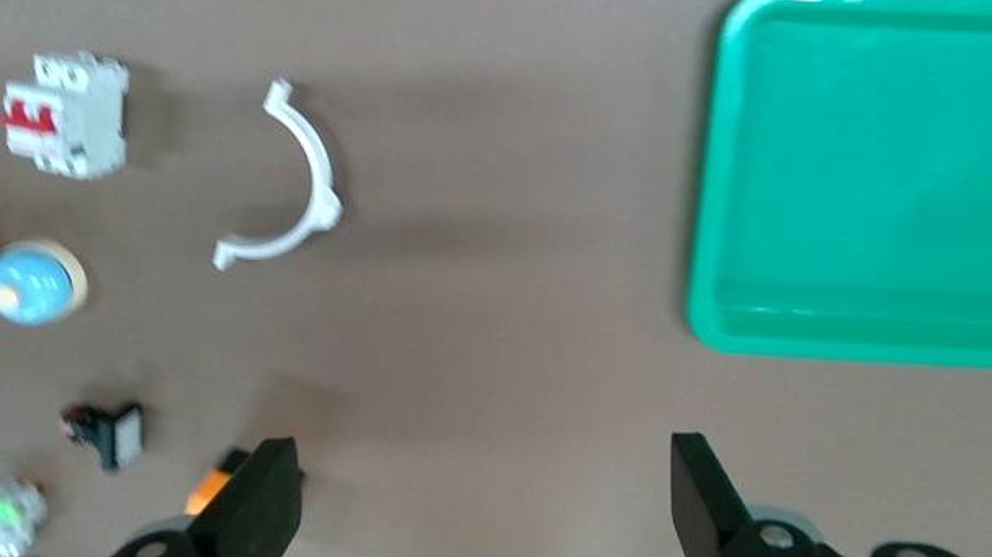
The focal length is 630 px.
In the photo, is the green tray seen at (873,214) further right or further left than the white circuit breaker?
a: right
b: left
a: right
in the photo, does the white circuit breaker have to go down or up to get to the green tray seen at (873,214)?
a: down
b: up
a: down
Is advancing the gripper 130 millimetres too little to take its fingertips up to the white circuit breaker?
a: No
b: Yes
b: Yes
